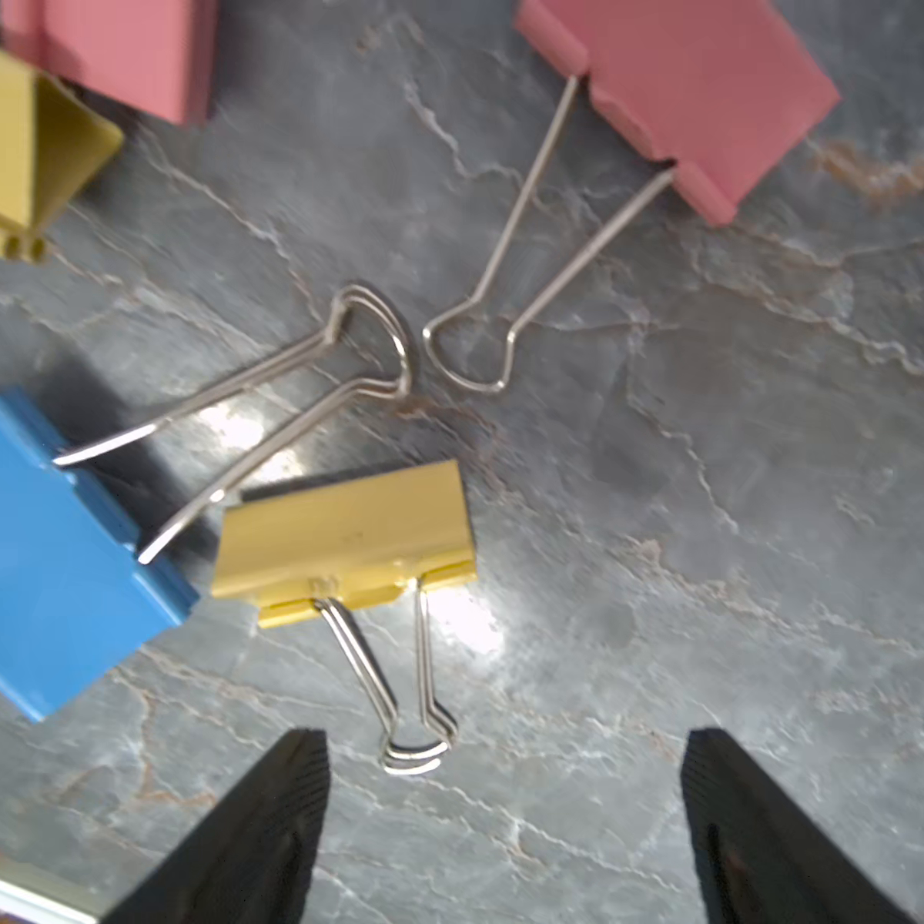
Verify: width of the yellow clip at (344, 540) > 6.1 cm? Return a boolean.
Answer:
False
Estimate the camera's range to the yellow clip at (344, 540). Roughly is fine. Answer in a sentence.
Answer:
It's about 10 cm away.
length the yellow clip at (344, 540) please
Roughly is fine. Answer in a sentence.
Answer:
My estimate is 5 cm.
